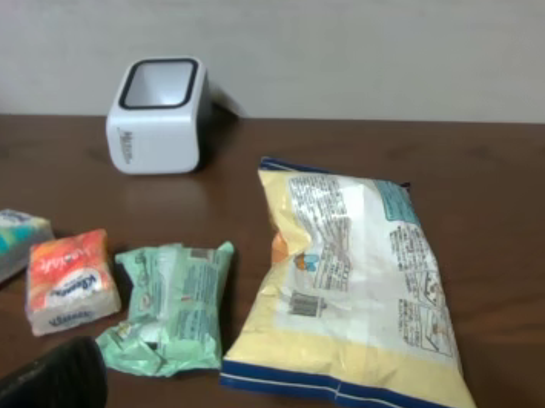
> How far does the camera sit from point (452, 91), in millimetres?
Roughly 559 millimetres from the viewpoint.
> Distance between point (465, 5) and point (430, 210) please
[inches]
Close to 9.7 inches.
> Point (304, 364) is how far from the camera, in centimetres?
Around 24.0 centimetres.
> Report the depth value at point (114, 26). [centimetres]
About 61.7 centimetres from the camera.
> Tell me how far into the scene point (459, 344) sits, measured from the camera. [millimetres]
297 millimetres, roughly.
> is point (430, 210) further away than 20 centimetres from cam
yes
